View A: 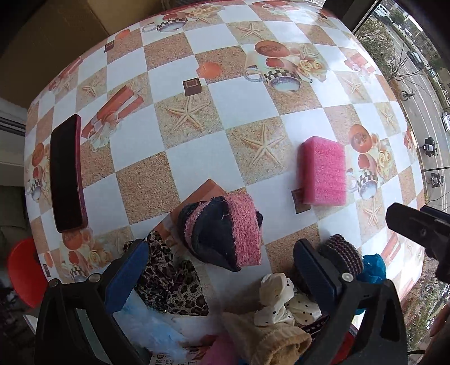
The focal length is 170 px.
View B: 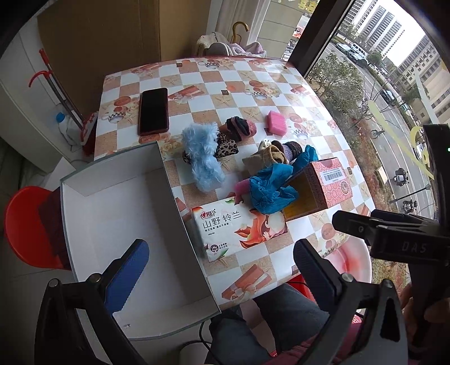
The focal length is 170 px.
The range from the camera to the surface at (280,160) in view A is 17.1 cm.
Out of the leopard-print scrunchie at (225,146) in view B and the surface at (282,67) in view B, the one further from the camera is the surface at (282,67) in view B.
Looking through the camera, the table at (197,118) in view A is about 17.2 cm away.
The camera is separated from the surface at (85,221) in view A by 16.4 cm.
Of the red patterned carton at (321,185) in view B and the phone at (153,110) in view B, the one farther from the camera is the phone.
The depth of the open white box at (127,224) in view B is 30.1 cm.
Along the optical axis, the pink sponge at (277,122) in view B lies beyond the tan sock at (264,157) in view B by 11.3 cm.
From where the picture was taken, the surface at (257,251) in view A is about 11.7 cm away.
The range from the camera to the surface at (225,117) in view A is 17.2 cm.
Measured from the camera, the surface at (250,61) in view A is 17.3 cm away.
